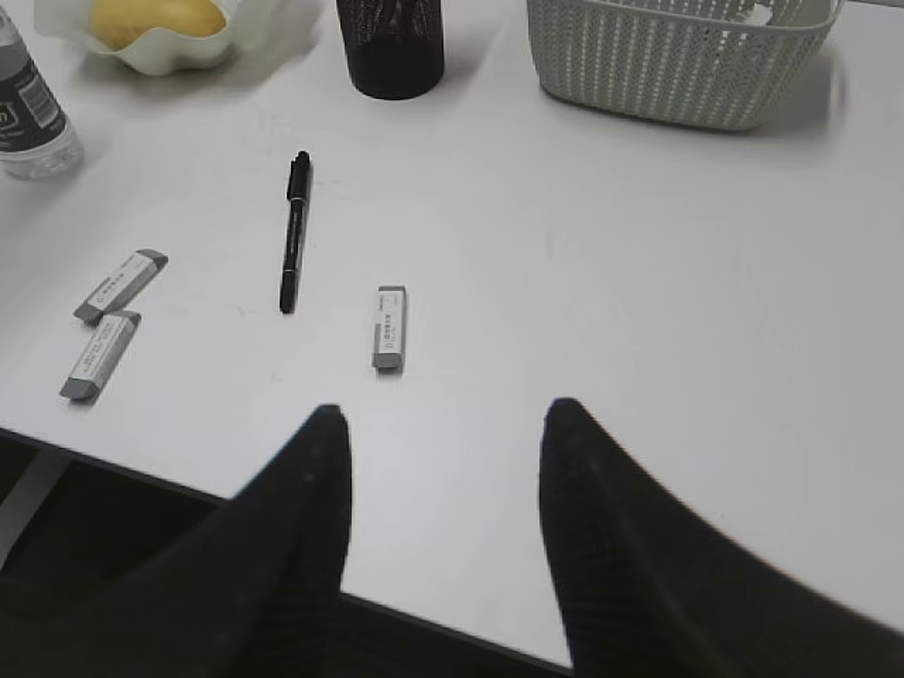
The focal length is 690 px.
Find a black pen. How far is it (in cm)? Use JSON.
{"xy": [300, 180], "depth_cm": 46.0}
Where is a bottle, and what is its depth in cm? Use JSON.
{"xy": [38, 140], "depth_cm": 44.7}
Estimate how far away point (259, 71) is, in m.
0.542
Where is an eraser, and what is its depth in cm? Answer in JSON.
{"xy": [390, 321], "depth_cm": 38.6}
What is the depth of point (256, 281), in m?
0.420
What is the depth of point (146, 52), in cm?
49.8
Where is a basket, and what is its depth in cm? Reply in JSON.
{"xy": [685, 62], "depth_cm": 44.1}
